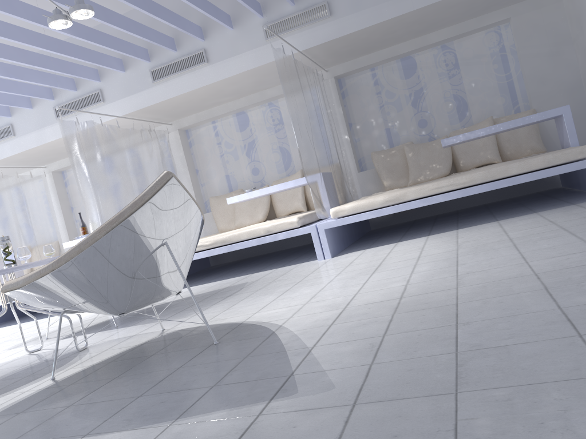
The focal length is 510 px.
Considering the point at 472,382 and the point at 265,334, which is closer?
the point at 472,382

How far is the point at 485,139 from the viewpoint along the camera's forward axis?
5.43m

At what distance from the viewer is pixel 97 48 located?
5862mm

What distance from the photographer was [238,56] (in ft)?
17.5

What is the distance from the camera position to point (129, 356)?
2.32 meters

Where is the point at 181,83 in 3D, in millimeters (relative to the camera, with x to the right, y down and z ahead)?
(-1222, -1493, 5574)

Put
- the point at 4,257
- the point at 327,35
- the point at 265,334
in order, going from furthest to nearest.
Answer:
the point at 327,35 → the point at 4,257 → the point at 265,334

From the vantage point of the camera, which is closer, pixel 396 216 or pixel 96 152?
pixel 96 152

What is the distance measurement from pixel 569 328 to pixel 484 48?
5132mm

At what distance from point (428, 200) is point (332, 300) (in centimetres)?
179

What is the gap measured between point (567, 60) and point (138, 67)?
4.62 metres

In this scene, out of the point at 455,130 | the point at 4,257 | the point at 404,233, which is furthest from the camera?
the point at 455,130

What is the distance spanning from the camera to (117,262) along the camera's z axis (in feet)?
6.75

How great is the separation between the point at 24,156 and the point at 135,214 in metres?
5.46

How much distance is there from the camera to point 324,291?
2728mm

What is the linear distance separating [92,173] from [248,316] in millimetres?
3291

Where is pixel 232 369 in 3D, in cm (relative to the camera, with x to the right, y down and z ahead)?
(-20, 50, 169)

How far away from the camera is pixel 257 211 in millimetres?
6242

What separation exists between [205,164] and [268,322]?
4883 millimetres

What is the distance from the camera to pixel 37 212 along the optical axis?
716 cm

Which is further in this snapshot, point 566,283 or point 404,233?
point 404,233

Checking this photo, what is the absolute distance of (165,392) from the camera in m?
1.62

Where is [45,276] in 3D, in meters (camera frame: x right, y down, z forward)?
(-0.96, 0.22, 1.98)
